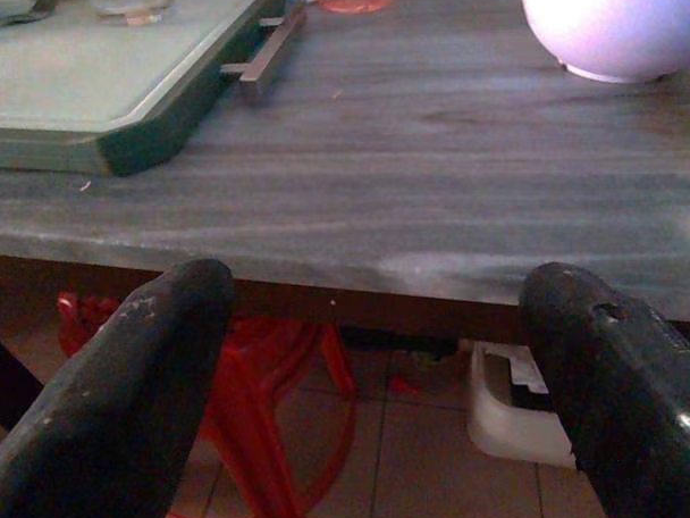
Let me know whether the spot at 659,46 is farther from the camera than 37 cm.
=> No
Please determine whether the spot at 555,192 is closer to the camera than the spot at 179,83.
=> Yes
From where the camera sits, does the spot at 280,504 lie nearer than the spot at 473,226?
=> No
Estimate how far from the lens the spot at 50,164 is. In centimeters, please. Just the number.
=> 21.3
